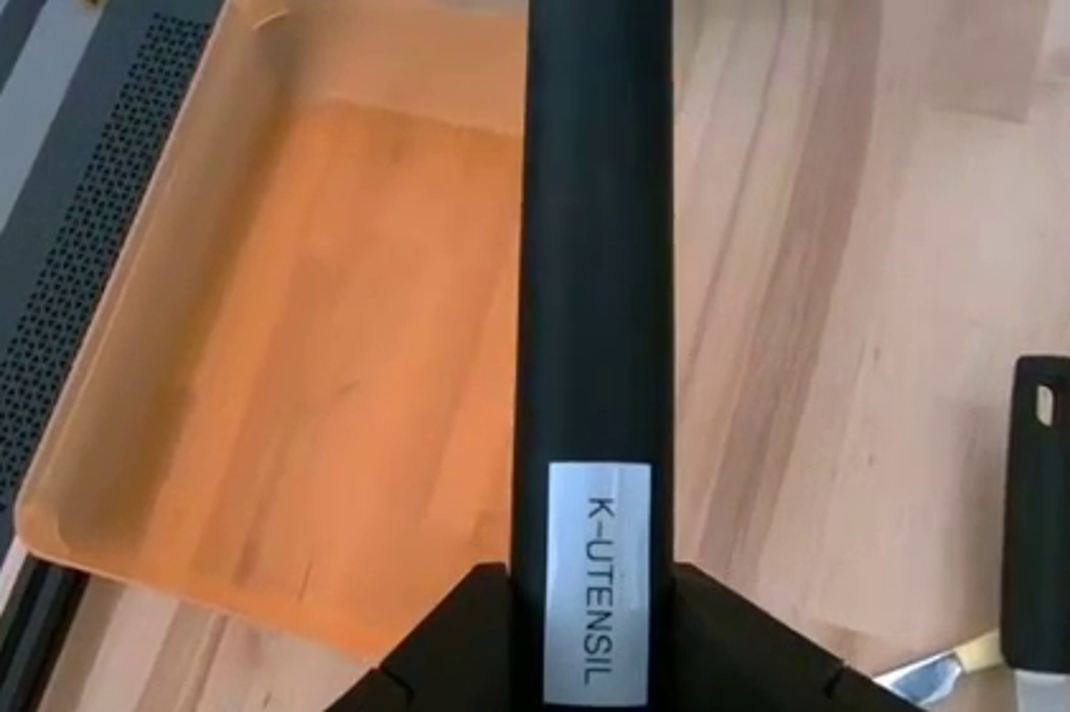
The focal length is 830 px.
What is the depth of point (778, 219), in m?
0.371
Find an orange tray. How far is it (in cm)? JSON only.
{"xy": [270, 474], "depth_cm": 36.2}
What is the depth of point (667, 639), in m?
0.093
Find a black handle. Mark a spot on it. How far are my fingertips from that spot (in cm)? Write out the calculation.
Where the fingertips would meet: at (588, 609), depth ≈ 11.0 cm
Black handle: at (1040, 509), depth ≈ 30.5 cm
Ahead = object depth − fingertip depth = 30.5 − 11.0 = 19.5 cm
Right of the fingertips ≈ 18.8 cm
Down from the fingertips ≈ -0.3 cm
Straight-line distance = √(ahead² + right² + down²) = √(19.5² + 18.8² + (-0.3)²) = 27.1 cm
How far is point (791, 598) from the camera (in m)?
0.333
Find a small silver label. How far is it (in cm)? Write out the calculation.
Location: (598, 611)
Edge pixels: (597, 464), (597, 705)
Apparent span = 705 − 464 = 241 px
Physical span ≈ 2.7 cm
Distance = focal length × physical span ÷ apparent span = 830 × 2.7 ÷ 241 = 9.3 cm
